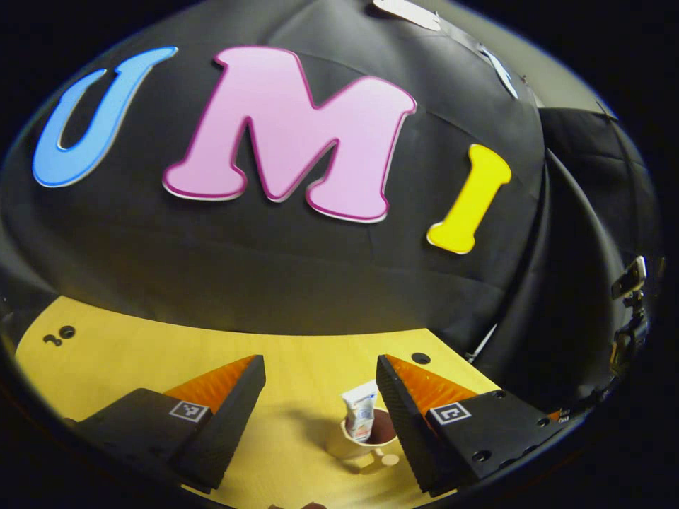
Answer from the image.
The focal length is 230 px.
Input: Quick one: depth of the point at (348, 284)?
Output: 17.5 in.
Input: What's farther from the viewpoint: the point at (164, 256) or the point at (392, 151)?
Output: The point at (392, 151).
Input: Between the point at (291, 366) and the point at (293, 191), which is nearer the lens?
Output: The point at (293, 191).
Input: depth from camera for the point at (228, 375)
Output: 4.0 in.
